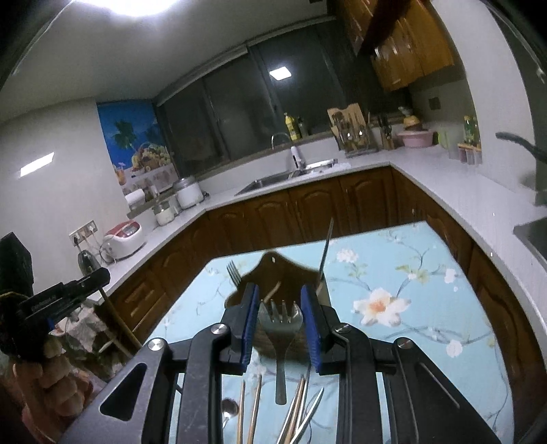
As the crow flies, the utensil holder located at (x=277, y=273) to the fork located at (x=280, y=324) is 20.1 cm.
From the look of it, the table located at (x=392, y=273) is 41.8 cm from the camera.
In this photo, of the point at (x=209, y=75) and the fork located at (x=280, y=324), the one closer to the camera is the fork located at (x=280, y=324).
Between the point at (x=301, y=209) and the utensil holder located at (x=277, y=273), the greater distance from the camera belongs to the point at (x=301, y=209).
